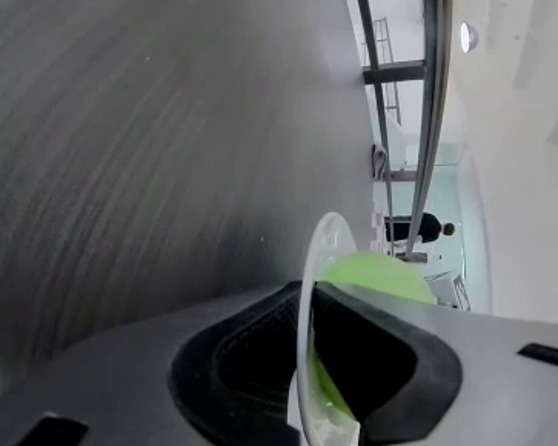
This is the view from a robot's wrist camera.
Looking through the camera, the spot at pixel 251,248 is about 5 inches away.
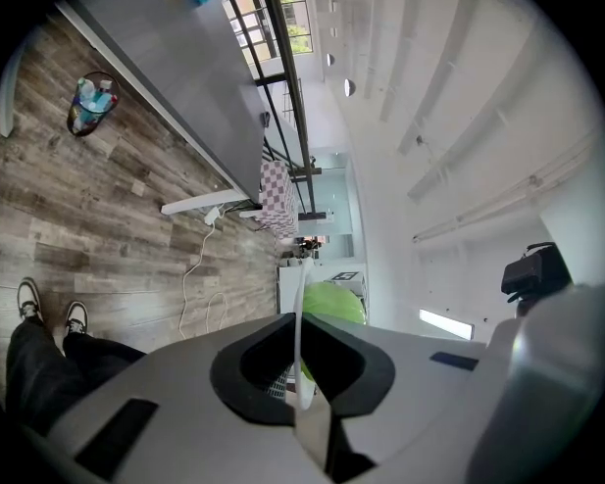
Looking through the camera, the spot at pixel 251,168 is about 26 inches away.
